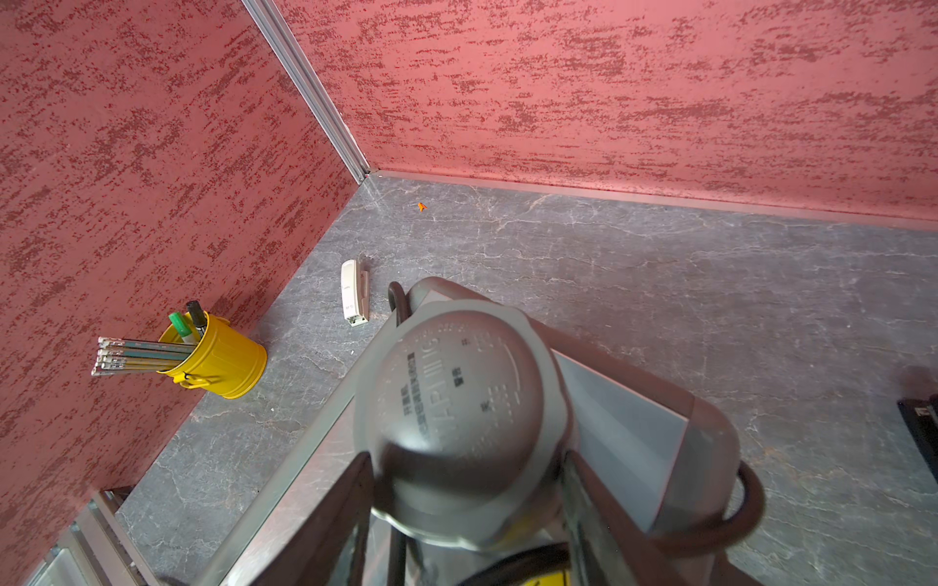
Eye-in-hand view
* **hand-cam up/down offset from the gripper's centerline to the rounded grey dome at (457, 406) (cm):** 2.1 up
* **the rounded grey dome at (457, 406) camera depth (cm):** 8.9
